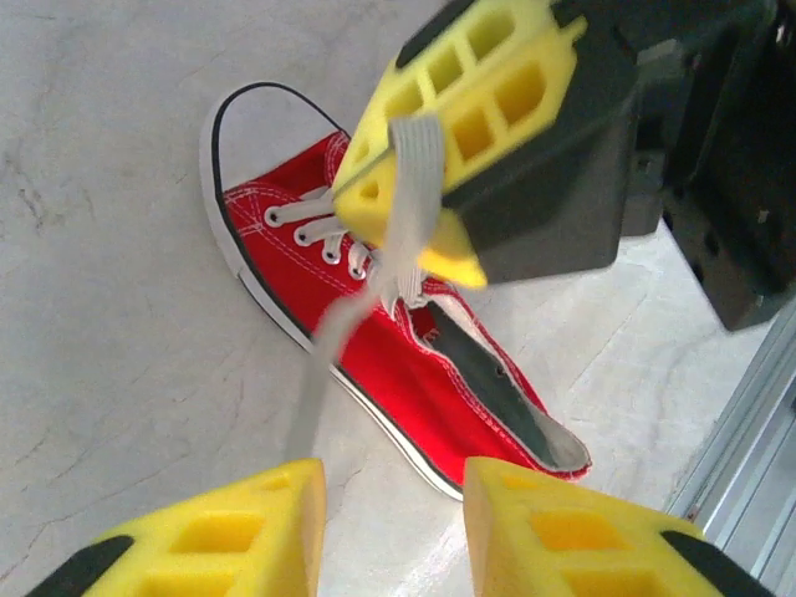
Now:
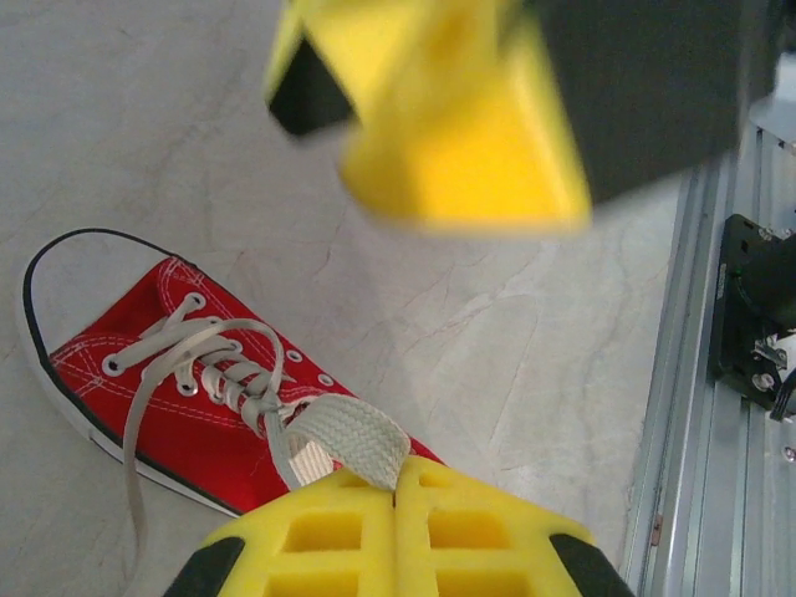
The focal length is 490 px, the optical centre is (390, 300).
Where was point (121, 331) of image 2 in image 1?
[286, 188]
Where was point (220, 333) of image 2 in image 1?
hidden
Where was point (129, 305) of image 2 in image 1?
[298, 166]
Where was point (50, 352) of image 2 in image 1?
[225, 189]
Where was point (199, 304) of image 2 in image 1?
hidden
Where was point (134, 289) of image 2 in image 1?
[305, 152]
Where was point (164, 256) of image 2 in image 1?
[335, 129]
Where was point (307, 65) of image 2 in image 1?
moved
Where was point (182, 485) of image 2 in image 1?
[307, 338]
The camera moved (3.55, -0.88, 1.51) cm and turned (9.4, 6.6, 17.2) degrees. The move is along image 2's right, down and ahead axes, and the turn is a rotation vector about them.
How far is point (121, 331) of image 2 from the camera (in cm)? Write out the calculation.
In image 1: (286, 188)
Lens distortion: small
Corrected for the turn = (286, 188) rotated by (-9.4, -6.6, -17.2) degrees = (211, 311)
Parallax in x = 211 - 121 = 90 px
Pixels from centre = 211 - 390 = -179 px
Depth = (focal length × move right - pixels from centre × move ahead) / parallax = (490 × 3.55 - (-179) × 1.51) / 90 = (1739.5 - (-270.29)) / 90 = 2009.79 / 90 = 22.3 cm
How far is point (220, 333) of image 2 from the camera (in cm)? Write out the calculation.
In image 1: hidden, so can't triangulate
Depth by eye ≈ 22.7 cm
